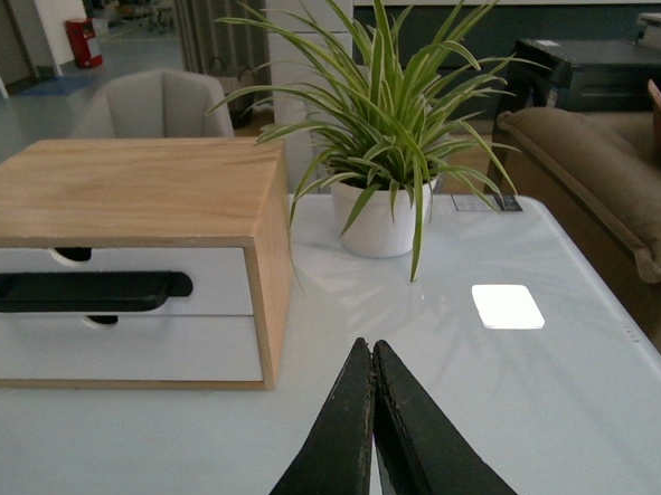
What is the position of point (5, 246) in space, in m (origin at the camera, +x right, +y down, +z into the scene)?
(-0.292, -0.001, 0.398)

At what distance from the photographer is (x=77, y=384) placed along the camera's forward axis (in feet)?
1.65

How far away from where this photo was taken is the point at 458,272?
2.310ft

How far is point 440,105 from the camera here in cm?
65.9

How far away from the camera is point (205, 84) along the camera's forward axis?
3.898 feet

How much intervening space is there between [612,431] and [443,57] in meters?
0.48

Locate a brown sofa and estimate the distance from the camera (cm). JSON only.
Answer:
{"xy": [603, 172], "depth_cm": 117.8}

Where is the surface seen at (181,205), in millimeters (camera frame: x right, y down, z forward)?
(-146, -42, 441)

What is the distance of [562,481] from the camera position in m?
0.42

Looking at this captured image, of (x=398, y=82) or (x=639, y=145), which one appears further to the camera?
(x=639, y=145)

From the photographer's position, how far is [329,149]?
64.8 centimetres

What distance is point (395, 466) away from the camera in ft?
0.25

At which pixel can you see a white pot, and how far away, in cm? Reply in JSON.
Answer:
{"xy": [381, 220], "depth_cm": 66.3}

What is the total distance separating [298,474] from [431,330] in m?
0.56

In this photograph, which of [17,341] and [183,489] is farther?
[17,341]

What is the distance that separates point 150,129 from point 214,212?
0.98 meters

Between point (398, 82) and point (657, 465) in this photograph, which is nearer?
point (657, 465)

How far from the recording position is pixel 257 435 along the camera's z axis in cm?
45.6

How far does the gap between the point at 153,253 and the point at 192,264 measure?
0.04 meters
